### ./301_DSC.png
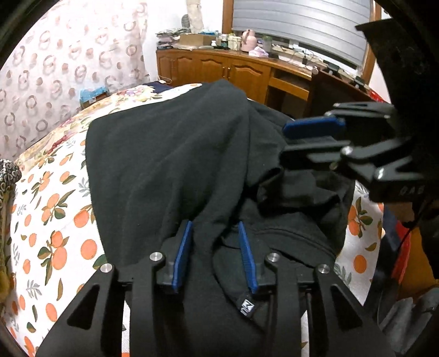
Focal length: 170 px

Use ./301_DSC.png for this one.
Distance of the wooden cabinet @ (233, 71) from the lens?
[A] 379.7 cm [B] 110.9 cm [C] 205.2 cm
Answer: B
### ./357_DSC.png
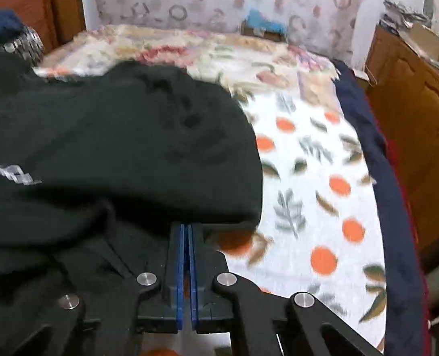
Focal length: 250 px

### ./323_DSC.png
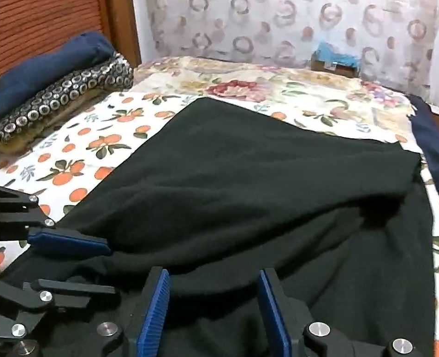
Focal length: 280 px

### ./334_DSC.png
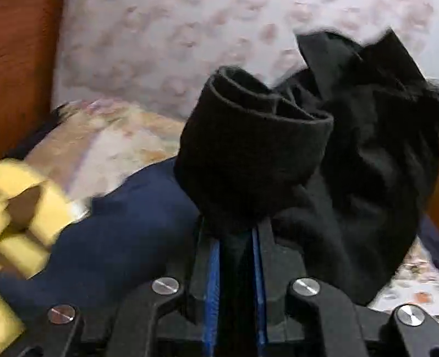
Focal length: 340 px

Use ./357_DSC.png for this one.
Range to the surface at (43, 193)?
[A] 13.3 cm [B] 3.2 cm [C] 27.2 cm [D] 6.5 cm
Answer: A
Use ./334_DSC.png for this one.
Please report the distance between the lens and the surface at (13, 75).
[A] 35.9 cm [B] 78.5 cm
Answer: B
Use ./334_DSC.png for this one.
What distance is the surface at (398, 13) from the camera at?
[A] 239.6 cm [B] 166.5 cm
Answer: B
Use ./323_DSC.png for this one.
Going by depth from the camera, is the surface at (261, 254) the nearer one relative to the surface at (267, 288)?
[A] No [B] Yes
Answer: A
